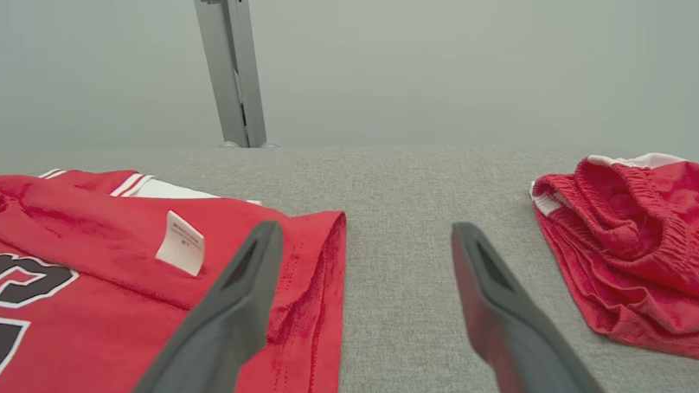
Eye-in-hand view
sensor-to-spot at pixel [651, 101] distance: 72 centimeters
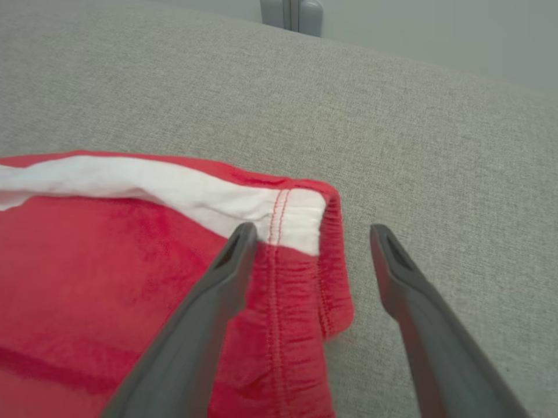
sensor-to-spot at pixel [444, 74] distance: 23 centimeters
